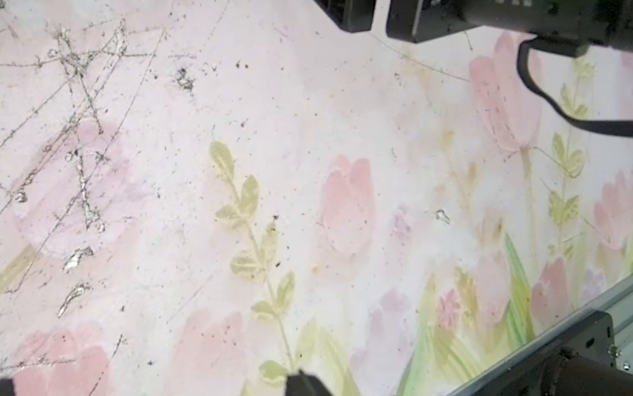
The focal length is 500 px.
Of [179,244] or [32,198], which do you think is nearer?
[32,198]

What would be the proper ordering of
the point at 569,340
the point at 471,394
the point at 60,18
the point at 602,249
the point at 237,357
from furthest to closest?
1. the point at 602,249
2. the point at 569,340
3. the point at 471,394
4. the point at 237,357
5. the point at 60,18

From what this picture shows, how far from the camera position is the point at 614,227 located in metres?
0.64

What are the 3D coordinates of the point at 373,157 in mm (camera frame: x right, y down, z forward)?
(36, -29, 389)

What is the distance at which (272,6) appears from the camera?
0.31m

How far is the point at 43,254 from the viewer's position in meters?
0.23

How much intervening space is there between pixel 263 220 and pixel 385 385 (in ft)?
0.55

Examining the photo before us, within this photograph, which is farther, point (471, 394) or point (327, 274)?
point (471, 394)

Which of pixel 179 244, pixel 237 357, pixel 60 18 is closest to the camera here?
pixel 60 18

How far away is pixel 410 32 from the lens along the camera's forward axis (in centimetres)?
23.0

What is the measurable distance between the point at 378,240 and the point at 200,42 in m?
0.20

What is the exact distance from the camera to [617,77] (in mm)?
624

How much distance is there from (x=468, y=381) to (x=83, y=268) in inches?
13.91

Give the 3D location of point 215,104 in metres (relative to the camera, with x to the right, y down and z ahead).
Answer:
(-0.059, -0.051, 0.291)

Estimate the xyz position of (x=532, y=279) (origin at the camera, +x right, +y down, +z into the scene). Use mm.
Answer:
(178, 62, 547)

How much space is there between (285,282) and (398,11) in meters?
0.18

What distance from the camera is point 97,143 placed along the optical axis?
242mm

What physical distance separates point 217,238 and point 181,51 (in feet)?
0.35

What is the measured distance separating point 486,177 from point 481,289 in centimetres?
8.7

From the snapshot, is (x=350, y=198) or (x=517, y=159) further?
(x=517, y=159)

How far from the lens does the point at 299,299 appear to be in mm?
355

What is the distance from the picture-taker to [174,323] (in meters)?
0.29

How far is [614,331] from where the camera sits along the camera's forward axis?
0.65 metres
